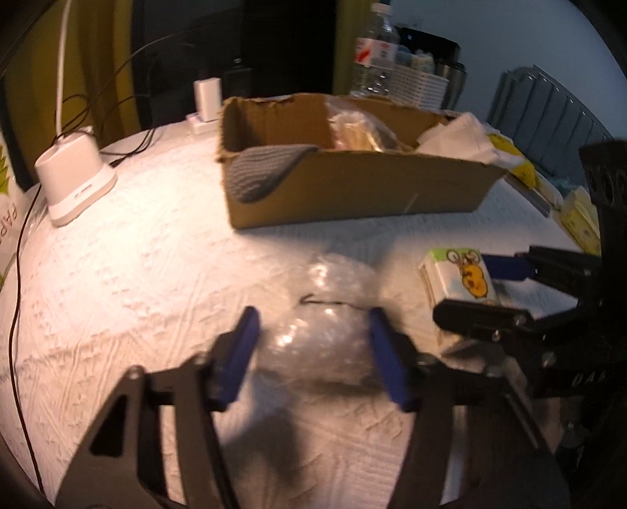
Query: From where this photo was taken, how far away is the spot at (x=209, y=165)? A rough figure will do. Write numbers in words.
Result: twenty-three centimetres
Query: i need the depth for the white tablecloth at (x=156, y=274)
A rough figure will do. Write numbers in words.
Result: fourteen centimetres
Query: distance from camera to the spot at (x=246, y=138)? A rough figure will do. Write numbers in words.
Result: twenty-two centimetres
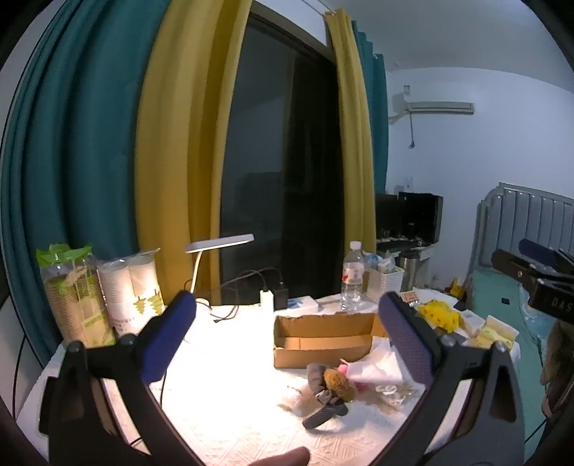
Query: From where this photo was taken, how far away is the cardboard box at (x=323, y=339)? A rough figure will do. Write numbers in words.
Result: fifty-one centimetres
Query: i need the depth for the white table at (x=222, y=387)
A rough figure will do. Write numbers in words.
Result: thirty-three centimetres
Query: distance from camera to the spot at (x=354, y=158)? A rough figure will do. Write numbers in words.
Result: one hundred fifteen centimetres
